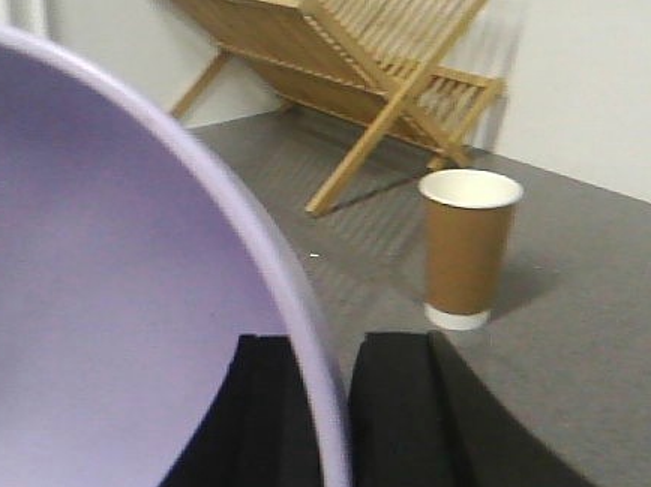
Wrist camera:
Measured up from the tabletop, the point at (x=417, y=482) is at 316 millimetres.
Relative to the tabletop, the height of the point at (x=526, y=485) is 321 millimetres.
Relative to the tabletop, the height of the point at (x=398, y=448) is 316 millimetres.
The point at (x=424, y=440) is 316 millimetres above the tabletop.
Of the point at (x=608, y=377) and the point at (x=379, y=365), the point at (x=608, y=377) is lower.
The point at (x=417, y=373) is 314 millimetres above the tabletop.
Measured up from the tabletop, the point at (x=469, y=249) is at 87 millimetres.
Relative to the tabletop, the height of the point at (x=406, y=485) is 316 millimetres.
